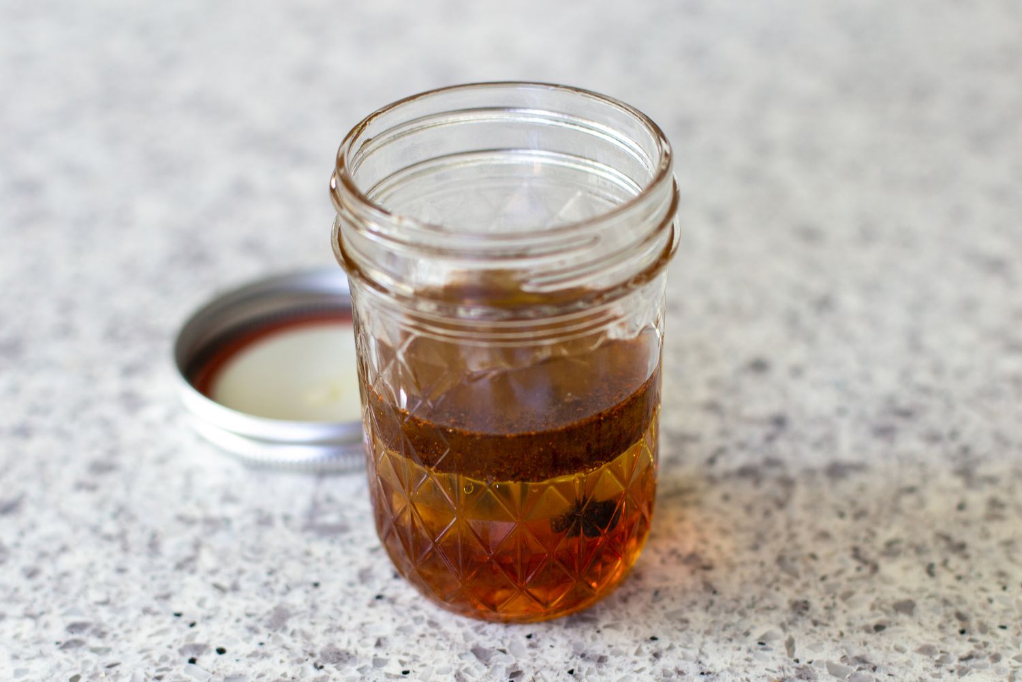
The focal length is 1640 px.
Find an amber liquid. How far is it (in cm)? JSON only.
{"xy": [518, 481], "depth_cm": 32.5}
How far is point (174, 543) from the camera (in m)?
0.376
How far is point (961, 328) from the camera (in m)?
0.443
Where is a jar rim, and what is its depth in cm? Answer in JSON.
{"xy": [508, 237], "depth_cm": 29.8}
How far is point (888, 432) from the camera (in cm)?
40.5
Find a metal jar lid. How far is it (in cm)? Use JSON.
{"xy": [243, 331], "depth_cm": 43.9}
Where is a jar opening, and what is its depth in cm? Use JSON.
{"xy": [502, 187], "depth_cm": 36.5}
